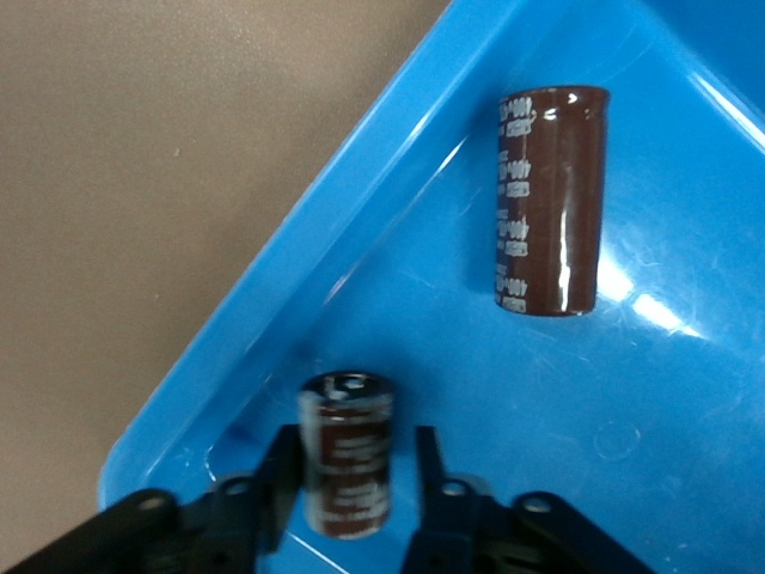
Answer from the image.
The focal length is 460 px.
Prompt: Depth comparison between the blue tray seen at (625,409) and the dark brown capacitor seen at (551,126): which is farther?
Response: The blue tray.

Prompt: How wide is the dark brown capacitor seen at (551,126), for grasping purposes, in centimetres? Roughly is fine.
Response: Approx. 3 centimetres.

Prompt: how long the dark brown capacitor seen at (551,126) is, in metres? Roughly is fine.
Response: Approx. 0.06 metres.

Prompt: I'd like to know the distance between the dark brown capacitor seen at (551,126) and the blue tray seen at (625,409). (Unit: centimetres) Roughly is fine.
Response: Approx. 11 centimetres.

